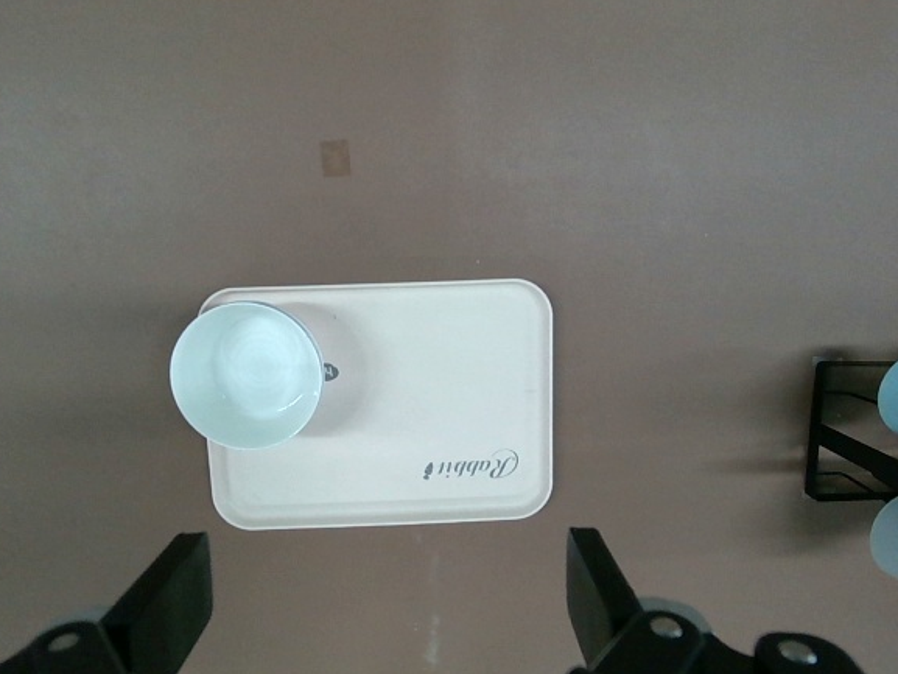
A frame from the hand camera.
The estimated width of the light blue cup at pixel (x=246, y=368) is 0.12m.
